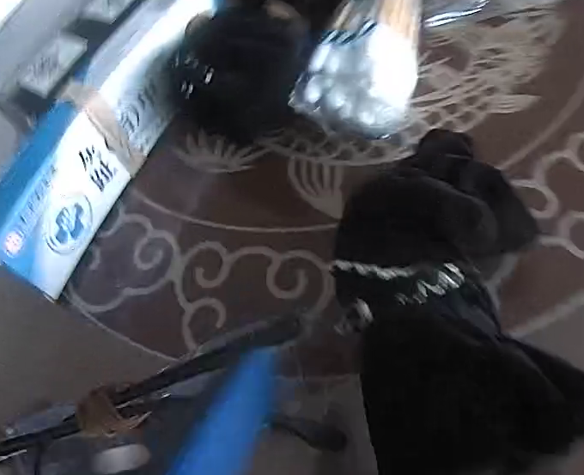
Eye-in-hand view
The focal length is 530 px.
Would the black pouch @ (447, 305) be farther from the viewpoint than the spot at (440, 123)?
No

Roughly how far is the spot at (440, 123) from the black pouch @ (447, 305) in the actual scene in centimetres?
9.0

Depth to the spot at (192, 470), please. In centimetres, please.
8.5

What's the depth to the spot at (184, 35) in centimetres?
21.7

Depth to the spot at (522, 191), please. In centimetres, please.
16.6

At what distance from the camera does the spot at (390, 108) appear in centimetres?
18.0

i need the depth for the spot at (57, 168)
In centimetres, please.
19.2

